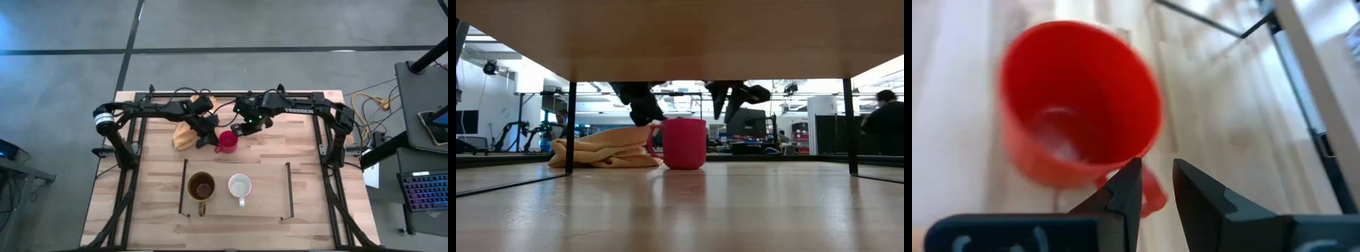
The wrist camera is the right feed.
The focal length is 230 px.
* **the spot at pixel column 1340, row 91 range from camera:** 0.134 meters.
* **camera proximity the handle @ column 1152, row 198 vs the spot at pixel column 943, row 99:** The handle @ column 1152, row 198.
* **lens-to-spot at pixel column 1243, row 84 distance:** 0.368 meters.
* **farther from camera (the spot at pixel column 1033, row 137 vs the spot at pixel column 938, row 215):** The spot at pixel column 1033, row 137.
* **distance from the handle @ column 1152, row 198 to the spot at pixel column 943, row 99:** 0.164 meters.
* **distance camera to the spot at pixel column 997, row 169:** 0.162 meters.
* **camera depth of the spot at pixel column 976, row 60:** 0.183 meters.
